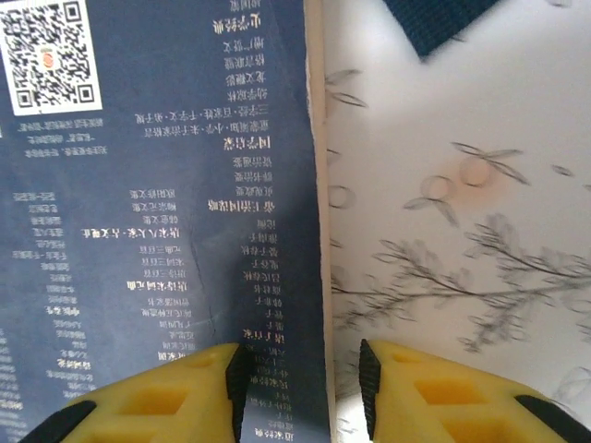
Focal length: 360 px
A string stretched from the book located at (157,185) to the spot at pixel (488,174) would measure 7 centimetres.
Between the spot at pixel (97,342) and the spot at pixel (295,29), the one more in the foreground is the spot at pixel (295,29).
Looking through the camera, the tabletop located at (462,231) is about 8 centimetres away.
